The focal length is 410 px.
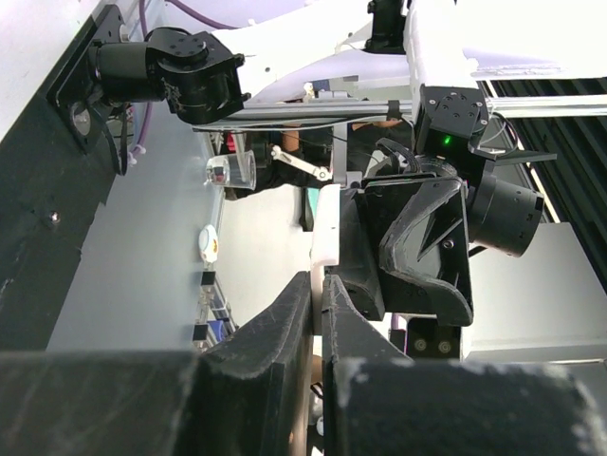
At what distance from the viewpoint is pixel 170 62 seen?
424mm

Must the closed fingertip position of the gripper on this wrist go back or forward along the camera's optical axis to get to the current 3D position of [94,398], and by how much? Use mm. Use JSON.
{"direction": "back", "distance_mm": 117}

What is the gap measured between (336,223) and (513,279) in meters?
3.098

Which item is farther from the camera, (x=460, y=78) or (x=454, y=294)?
(x=460, y=78)

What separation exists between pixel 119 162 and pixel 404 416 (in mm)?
522

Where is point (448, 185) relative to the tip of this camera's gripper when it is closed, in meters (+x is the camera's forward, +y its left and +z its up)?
(0.080, -0.077, 0.043)

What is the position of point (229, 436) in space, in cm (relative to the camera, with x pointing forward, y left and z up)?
(4.7, 0.8, -2.4)

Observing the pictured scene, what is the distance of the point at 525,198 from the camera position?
0.308m

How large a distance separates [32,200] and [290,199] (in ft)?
9.000

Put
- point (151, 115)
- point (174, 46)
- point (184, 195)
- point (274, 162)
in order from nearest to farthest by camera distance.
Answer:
point (174, 46)
point (151, 115)
point (184, 195)
point (274, 162)

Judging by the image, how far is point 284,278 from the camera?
107.91 inches

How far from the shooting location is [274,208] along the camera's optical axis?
3008mm

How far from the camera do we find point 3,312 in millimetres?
314

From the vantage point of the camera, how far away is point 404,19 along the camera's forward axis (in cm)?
51.1

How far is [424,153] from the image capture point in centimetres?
35.5

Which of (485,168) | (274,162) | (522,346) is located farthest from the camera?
(522,346)

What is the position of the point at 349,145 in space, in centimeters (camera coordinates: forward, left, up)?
(89.6, -10.2, 17.9)

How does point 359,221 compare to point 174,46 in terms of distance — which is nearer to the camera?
point 359,221

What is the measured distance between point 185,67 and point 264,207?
8.465 ft

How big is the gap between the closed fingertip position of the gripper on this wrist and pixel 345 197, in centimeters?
10.8

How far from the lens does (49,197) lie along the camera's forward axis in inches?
14.71

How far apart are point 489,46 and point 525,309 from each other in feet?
7.927

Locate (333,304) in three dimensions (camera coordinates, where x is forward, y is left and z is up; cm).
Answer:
(10.8, -0.8, -2.0)

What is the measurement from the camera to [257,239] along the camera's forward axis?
112.08 inches

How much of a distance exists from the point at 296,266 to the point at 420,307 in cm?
255.2

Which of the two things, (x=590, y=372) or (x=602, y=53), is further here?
(x=590, y=372)

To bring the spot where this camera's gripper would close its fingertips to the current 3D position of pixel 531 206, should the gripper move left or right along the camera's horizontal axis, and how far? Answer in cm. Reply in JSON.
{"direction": "right", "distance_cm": 17.1}
